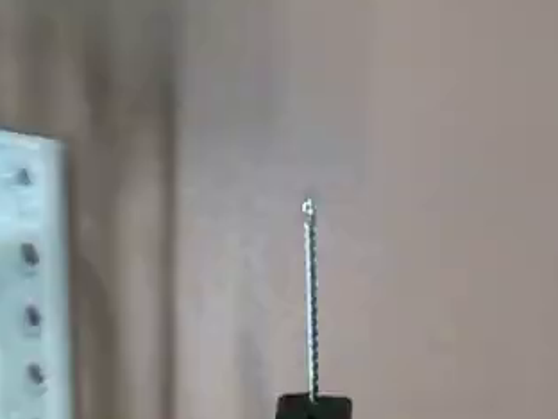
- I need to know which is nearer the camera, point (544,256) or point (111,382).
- Point (544,256)
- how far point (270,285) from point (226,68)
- 7.7 centimeters
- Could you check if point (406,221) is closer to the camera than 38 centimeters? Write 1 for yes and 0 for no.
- 1
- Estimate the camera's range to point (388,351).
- 23.6 centimeters
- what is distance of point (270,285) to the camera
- 25.1 centimeters
